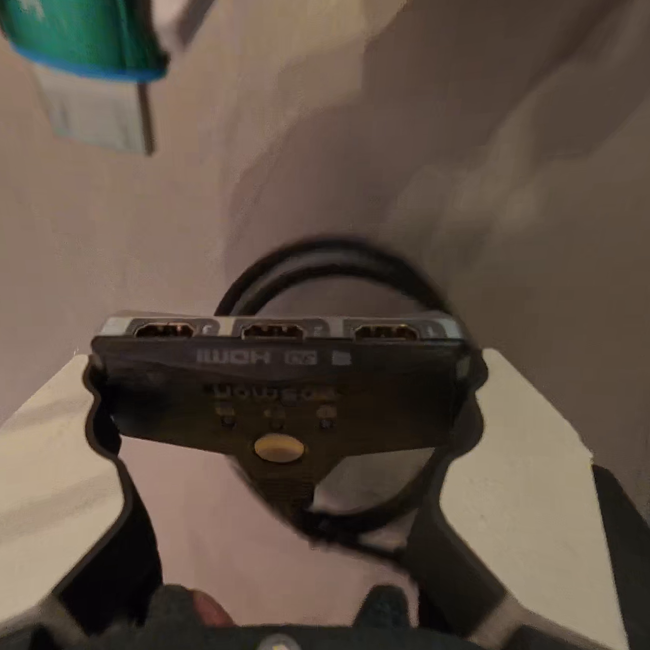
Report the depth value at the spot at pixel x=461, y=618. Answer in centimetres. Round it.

6 centimetres

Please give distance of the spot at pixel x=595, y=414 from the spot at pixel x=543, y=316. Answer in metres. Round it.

0.06 metres

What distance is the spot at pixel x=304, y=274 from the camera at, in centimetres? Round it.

22 centimetres

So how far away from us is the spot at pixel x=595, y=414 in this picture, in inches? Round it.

9 inches

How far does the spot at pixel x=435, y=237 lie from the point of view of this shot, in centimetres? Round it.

22 centimetres

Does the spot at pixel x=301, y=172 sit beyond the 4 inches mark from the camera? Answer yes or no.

Yes

